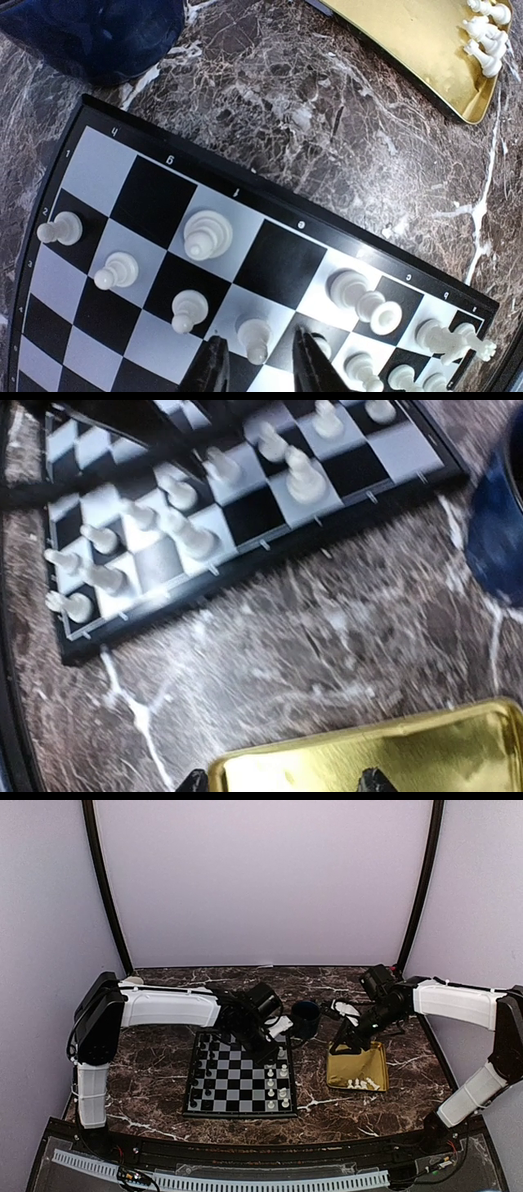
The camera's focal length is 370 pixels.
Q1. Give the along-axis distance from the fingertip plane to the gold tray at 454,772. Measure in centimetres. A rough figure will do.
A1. 5 centimetres

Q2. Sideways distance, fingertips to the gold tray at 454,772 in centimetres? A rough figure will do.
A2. 9 centimetres right

